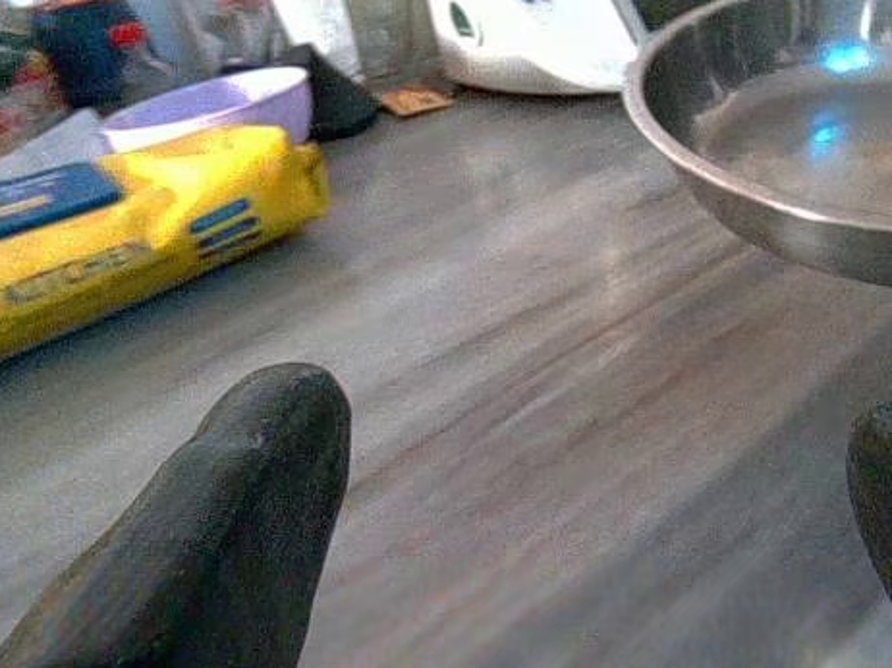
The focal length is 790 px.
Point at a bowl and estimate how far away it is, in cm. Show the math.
Location: (269, 95)
Opposite edges: (115, 113), (312, 104)
Size in the image = √((312 − 115)² + (113 − 104)²) = 197 px
Real size ≈ 13.0 cm
Distance = focal length × real size ÷ size in the image = 790 × 13.0 ÷ 197 = 52.1 cm
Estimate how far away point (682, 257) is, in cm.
31.2
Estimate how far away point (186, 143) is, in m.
0.391
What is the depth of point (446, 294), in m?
0.328
